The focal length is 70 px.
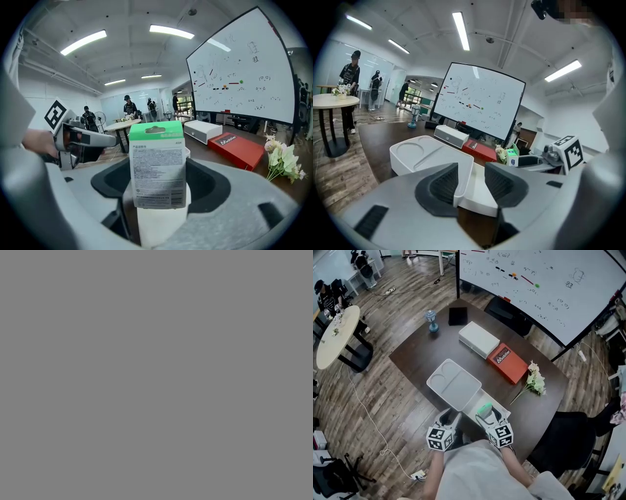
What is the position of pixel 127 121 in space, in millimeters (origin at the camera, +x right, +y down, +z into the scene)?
(-746, -43, 1770)

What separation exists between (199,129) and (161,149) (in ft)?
1.340

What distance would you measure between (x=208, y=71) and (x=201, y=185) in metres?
1.073

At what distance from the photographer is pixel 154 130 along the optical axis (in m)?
0.090

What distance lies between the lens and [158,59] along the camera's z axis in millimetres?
3427

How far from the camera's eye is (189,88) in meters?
4.408

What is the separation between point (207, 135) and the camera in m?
0.348

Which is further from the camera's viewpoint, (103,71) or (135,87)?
(135,87)

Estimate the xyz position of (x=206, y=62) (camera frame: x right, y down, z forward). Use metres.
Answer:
(0.593, -0.733, 0.637)

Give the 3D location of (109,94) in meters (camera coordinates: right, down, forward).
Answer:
(-3.293, -2.001, 4.369)

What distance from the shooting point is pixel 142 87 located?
4.863 m

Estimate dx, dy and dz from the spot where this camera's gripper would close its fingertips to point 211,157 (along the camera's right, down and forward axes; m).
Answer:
(0.245, 0.097, 0.155)

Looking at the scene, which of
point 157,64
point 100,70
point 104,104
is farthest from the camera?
point 104,104

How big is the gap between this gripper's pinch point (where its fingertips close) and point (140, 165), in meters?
0.030

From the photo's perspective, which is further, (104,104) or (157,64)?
(104,104)

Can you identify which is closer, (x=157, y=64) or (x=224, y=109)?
(x=224, y=109)

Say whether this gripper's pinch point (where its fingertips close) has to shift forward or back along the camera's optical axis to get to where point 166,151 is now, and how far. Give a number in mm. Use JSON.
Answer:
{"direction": "back", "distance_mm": 25}

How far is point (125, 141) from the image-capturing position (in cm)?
256.1

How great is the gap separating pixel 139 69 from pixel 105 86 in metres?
2.649

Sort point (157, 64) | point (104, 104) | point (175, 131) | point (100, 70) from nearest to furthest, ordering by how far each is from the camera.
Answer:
point (175, 131)
point (100, 70)
point (157, 64)
point (104, 104)

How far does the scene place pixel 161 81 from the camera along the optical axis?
5.118 metres

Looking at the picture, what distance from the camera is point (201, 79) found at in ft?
2.727

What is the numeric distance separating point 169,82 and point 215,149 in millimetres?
5958

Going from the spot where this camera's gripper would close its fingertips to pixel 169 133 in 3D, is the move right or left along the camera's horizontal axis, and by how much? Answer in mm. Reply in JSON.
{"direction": "right", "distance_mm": 21}

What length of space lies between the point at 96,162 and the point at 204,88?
2.713 meters

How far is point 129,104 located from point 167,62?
379.2 centimetres

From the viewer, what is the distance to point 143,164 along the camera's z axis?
80 millimetres
